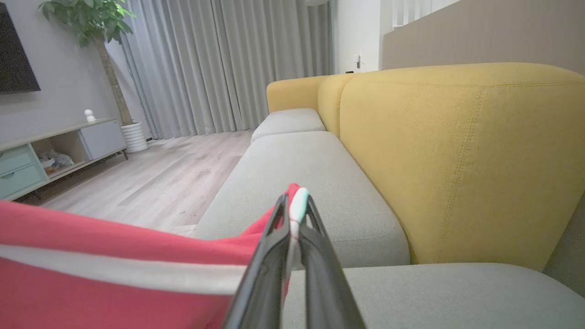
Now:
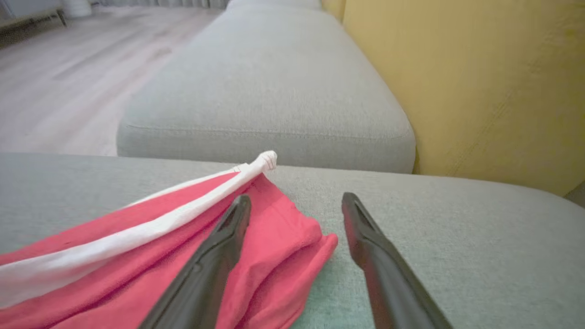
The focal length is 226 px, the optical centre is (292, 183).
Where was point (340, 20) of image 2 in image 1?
[338, 138]
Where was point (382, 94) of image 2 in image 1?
[372, 201]
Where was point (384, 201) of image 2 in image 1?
[370, 292]
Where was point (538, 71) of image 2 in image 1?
[461, 185]
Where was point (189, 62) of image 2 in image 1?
[233, 197]
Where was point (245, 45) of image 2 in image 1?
[269, 176]
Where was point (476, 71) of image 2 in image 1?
[426, 185]
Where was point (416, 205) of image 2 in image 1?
[392, 292]
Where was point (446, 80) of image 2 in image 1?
[411, 190]
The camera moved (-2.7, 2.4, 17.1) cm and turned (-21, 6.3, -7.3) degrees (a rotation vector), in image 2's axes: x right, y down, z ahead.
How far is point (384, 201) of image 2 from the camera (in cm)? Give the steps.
In image 1: (370, 292)
Lens distortion: small
Without the rotation = (370, 292) rotated by (21, -6.3, 7.3) degrees = (329, 207)
Parallax in x = 329 - 384 = -55 px
Pixels from centre = 329 - 292 = 37 px
Depth = (focal length * move right - pixels from centre * move ahead) / parallax = (226 * (-2.7) - 37 * 17.1) / (-55) = (-610.2 - 632.7) / (-55) = -1242.9 / (-55) = 22.6 cm
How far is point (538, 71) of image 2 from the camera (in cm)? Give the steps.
In image 1: (461, 185)
Lens distortion: too large to triangulate
Depth ~ 26.4 cm
